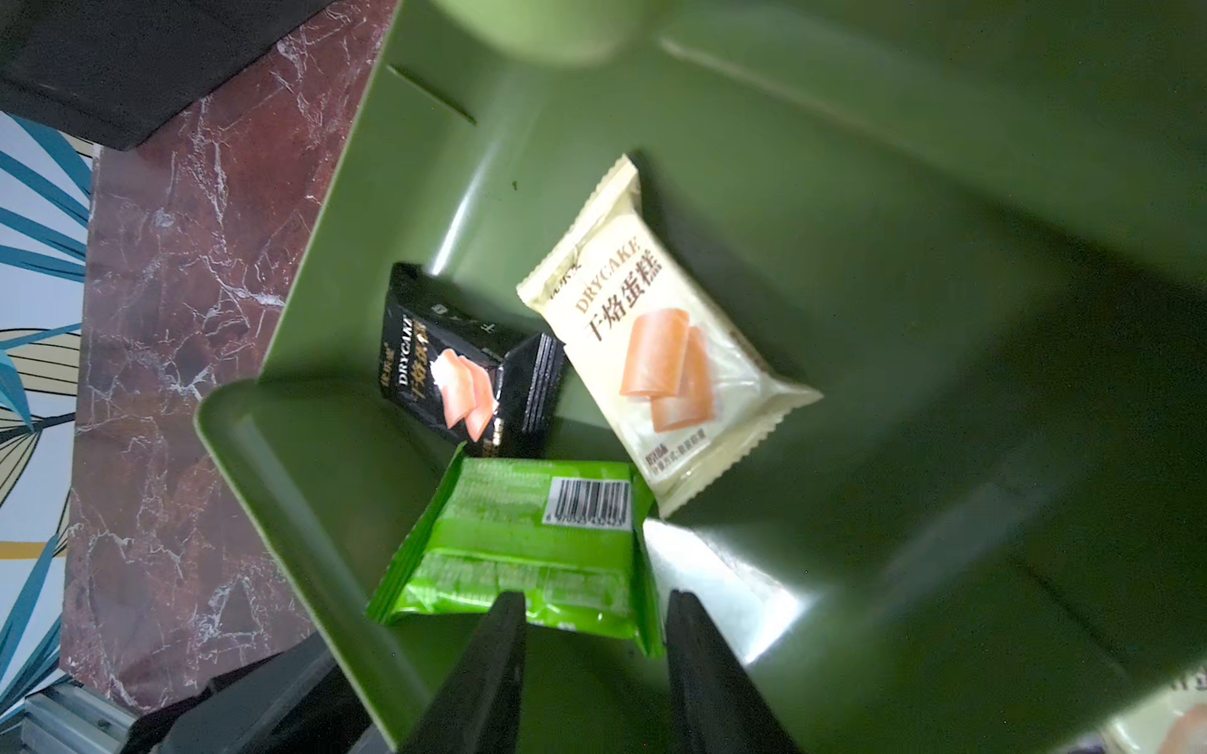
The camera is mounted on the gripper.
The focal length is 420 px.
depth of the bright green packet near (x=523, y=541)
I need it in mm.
About 118 millimeters.
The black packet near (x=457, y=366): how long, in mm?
About 73 millimeters.
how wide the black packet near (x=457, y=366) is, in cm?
About 4.4 centimeters.
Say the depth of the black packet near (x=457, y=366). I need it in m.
About 0.146 meters.
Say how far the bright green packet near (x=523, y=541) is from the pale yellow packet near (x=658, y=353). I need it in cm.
About 6.2 centimeters.
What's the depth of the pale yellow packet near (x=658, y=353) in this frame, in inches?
About 4.7 inches.
